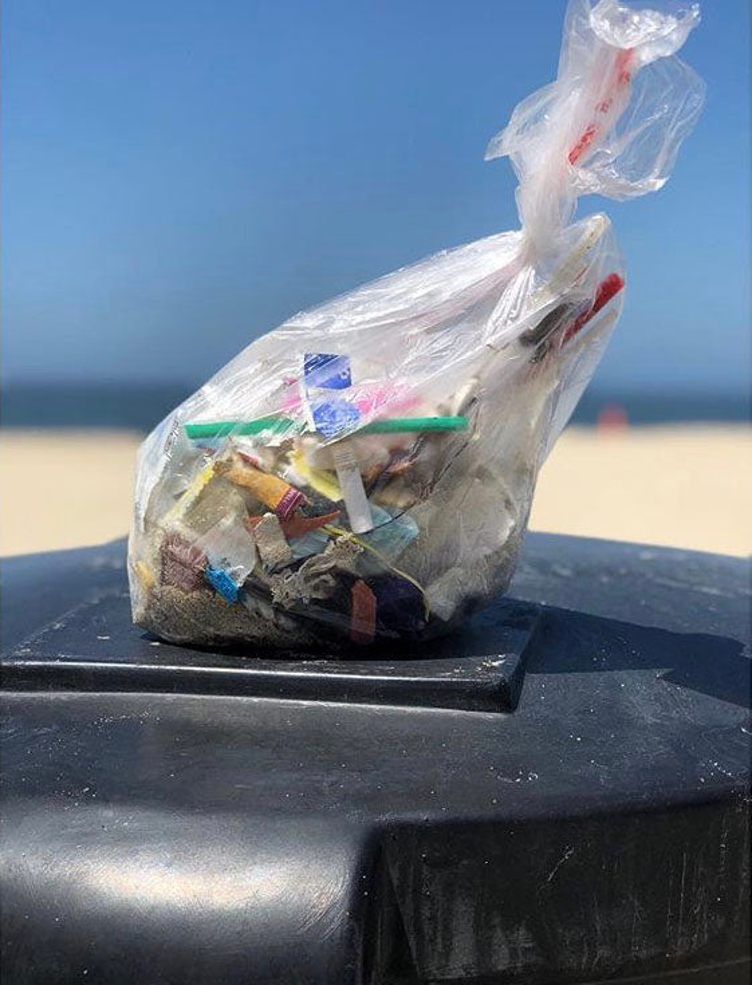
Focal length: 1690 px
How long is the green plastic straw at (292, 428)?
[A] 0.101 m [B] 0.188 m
A
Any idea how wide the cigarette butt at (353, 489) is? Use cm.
0.8 cm
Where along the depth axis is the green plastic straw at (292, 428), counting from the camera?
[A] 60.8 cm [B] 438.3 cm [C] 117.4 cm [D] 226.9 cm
A
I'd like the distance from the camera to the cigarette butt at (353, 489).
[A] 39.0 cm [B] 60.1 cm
B
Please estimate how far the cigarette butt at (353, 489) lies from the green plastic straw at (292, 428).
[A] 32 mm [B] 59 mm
A
